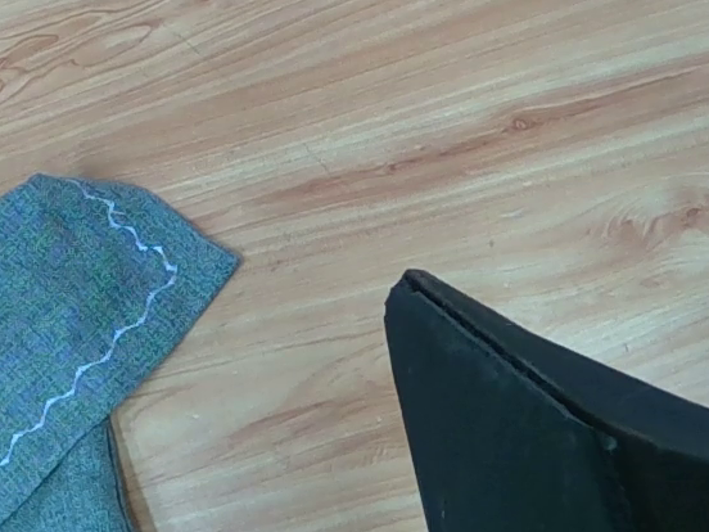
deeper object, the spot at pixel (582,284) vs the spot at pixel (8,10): The spot at pixel (8,10)
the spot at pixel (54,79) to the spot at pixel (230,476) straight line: 21.1cm
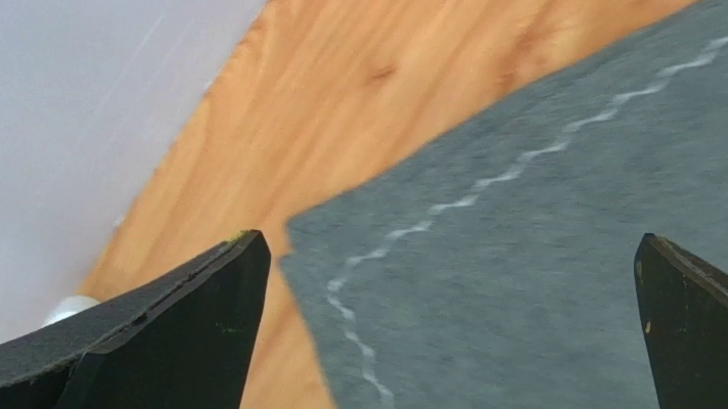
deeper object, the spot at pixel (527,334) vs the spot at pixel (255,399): The spot at pixel (255,399)
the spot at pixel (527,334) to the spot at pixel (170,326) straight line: 18.3cm
